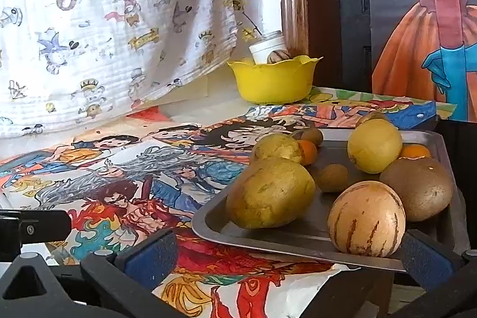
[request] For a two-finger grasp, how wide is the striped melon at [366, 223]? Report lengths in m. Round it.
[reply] Around 0.05 m
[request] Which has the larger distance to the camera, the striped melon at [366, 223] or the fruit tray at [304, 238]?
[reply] The fruit tray
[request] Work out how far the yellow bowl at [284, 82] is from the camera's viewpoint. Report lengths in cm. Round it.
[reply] Around 72 cm
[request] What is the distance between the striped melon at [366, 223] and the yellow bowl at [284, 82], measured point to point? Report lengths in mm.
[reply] Around 552 mm
